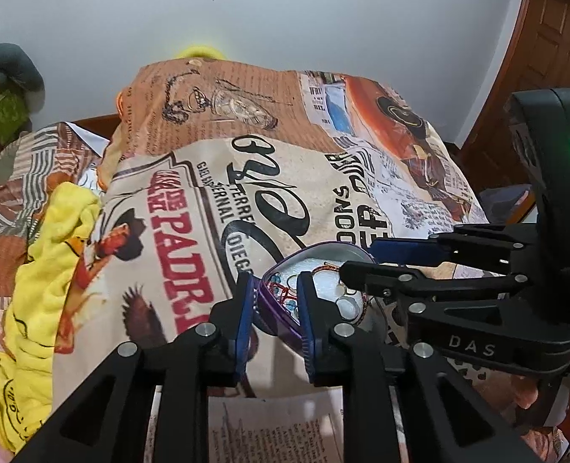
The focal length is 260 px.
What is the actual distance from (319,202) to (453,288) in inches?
7.44

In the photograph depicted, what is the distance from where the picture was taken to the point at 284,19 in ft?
3.076

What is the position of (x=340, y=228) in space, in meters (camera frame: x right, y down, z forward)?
(0.059, -0.003, 0.275)

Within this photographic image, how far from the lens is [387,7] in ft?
3.030

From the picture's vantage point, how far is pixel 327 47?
43.18 inches

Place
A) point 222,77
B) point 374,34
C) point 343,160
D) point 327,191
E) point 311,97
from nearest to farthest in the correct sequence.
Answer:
point 327,191 < point 343,160 < point 222,77 < point 311,97 < point 374,34

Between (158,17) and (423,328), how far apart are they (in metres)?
1.354

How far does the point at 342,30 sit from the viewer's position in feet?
3.368

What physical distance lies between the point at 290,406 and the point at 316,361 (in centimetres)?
11.2

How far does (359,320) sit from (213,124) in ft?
1.085

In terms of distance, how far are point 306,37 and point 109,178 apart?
117.5 cm

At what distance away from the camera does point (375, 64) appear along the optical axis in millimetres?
1218

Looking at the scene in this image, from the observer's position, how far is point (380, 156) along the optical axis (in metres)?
0.423

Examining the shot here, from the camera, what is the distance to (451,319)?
7.8cm

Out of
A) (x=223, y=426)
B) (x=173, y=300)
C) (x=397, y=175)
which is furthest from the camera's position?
(x=397, y=175)

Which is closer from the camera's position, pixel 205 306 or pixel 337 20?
pixel 205 306

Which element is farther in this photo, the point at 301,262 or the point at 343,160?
the point at 343,160

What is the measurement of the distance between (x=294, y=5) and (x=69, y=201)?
4.066 feet

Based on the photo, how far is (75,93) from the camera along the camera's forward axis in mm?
877

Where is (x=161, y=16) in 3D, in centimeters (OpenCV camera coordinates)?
(-55.4, -96.0, 76.7)

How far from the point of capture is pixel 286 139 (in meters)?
0.409

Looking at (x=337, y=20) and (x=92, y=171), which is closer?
(x=92, y=171)

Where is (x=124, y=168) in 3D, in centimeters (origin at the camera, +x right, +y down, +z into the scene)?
(-23.4, -9.0, 32.1)
